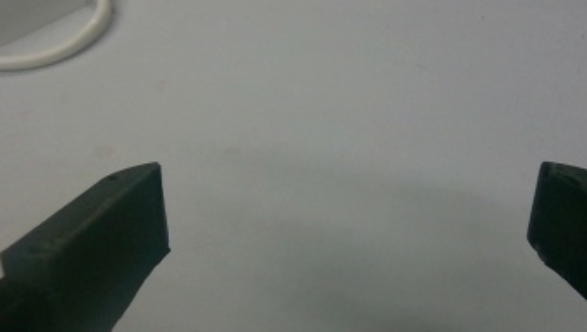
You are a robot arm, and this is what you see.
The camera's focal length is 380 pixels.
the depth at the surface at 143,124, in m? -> About 0.180 meters
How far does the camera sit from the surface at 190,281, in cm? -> About 13.9 centimeters
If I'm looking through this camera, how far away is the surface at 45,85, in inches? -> About 7.8 inches
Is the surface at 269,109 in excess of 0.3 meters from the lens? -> Nope
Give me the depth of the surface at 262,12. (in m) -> About 0.218 meters
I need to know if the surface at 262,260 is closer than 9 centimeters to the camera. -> Nope
